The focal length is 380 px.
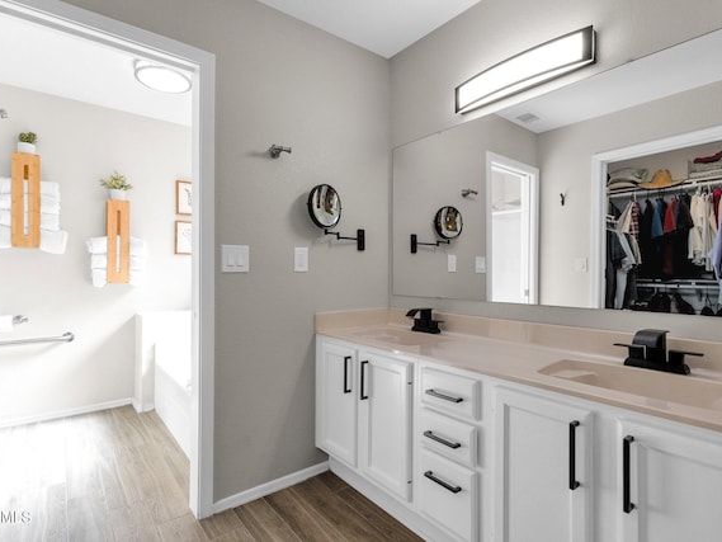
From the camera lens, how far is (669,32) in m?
1.42

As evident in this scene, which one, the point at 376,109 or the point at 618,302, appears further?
the point at 376,109

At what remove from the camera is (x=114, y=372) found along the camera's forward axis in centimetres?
318

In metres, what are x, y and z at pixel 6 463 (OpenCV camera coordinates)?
(-2.12, 1.15, 2.21)

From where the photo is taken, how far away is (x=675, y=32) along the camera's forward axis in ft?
4.62

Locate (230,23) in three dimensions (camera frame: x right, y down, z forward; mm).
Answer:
(-640, -1207, 1849)

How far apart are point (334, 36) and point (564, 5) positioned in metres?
1.19

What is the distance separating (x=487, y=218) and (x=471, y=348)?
698 mm

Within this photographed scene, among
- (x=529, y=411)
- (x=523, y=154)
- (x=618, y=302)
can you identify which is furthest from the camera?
(x=523, y=154)

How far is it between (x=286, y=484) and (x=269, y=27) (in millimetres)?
2418

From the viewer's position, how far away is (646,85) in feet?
4.84

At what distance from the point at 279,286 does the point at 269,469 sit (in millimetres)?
961

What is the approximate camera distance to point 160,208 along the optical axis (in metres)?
3.44

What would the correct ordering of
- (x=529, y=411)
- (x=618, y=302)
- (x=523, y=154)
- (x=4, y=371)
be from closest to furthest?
(x=529, y=411)
(x=618, y=302)
(x=523, y=154)
(x=4, y=371)

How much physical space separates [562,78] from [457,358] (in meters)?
1.29

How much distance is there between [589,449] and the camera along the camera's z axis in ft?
3.63

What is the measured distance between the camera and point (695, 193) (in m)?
1.38

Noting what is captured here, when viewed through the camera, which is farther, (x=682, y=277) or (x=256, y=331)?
(x=256, y=331)

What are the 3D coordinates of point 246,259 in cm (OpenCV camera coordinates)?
(-57, -6, 190)

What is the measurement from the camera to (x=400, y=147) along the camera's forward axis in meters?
2.44

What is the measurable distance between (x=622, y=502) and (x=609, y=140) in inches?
50.8

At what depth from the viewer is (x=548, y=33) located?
1.73 metres

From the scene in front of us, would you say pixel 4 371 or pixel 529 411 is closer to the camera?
pixel 529 411
